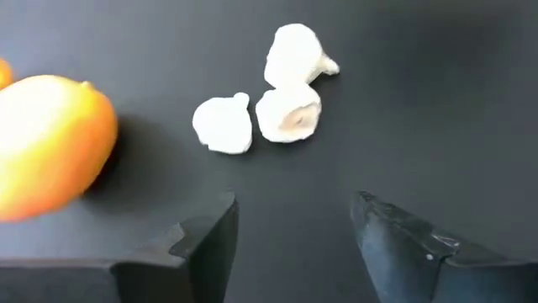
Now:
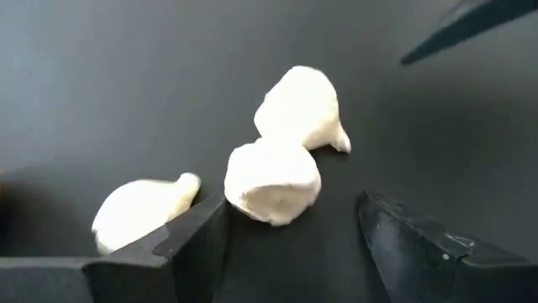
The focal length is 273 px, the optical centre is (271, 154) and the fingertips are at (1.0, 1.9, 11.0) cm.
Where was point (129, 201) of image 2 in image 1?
[212, 112]
